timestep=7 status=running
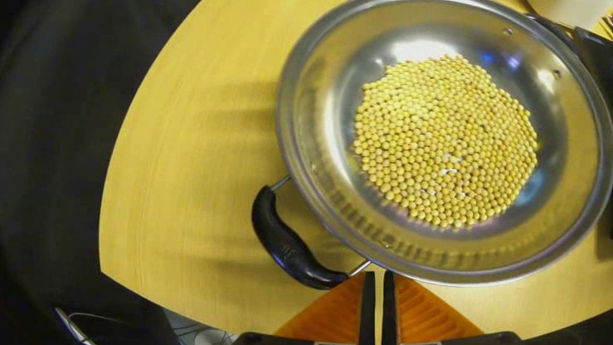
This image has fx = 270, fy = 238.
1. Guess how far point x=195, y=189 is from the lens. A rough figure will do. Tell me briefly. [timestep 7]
About 9 inches from the camera.
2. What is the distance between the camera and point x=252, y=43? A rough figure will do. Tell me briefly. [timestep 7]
Depth: 11 inches.
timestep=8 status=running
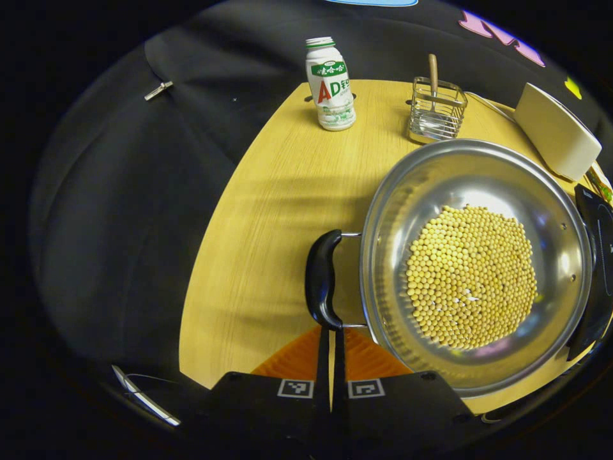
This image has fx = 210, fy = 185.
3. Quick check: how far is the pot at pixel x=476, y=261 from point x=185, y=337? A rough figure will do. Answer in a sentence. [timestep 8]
I'd say 14 inches.
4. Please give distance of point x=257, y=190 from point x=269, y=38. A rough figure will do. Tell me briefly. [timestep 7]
roughly 8 inches
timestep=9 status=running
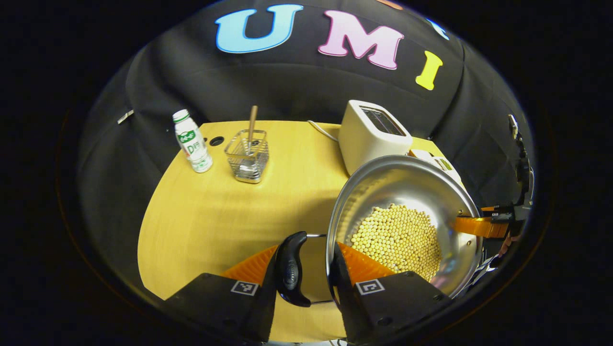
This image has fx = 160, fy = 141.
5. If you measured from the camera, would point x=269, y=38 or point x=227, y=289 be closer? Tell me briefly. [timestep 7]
Point x=227, y=289, by the look of it.
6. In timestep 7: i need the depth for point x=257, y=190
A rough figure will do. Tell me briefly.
9 inches, roughly.
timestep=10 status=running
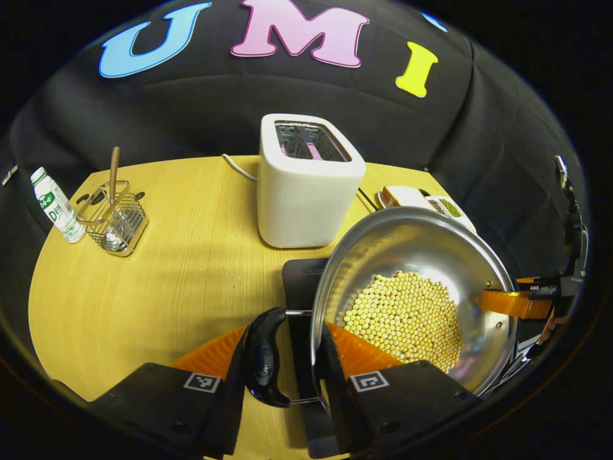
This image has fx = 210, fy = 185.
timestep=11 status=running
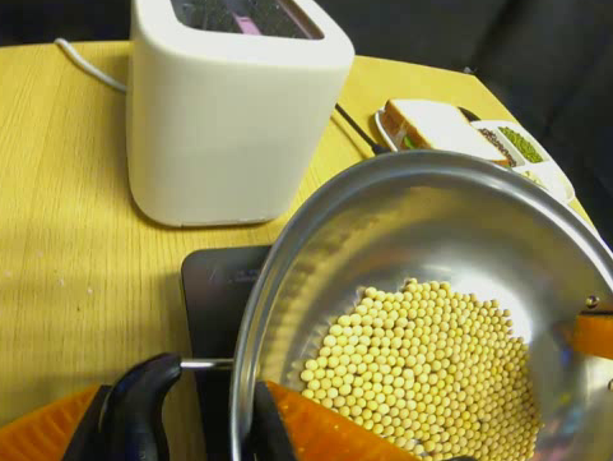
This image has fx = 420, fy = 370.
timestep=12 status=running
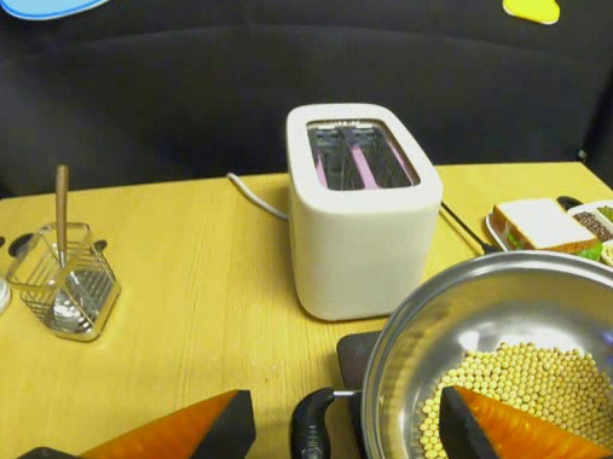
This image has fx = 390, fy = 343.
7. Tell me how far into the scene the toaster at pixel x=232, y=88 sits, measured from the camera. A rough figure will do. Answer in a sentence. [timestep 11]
I'd say 7 inches.
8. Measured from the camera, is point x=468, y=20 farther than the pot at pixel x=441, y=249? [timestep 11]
Yes.
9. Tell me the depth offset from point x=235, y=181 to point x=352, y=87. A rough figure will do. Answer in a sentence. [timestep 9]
Point x=352, y=87 sits 7 inches further back.
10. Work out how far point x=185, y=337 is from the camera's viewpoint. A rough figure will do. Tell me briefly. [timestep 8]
Roughly 8 inches from the viewpoint.
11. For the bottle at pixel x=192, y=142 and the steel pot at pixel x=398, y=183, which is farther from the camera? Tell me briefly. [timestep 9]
The bottle, I'd say.
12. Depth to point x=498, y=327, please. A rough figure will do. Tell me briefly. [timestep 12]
10 inches or so.
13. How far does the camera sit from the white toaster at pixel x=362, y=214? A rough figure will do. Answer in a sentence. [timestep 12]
I'd estimate 11 inches.
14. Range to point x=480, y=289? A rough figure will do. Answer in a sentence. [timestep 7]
The camera is 7 inches from point x=480, y=289.
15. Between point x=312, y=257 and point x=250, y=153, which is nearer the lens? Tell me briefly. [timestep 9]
Point x=312, y=257.
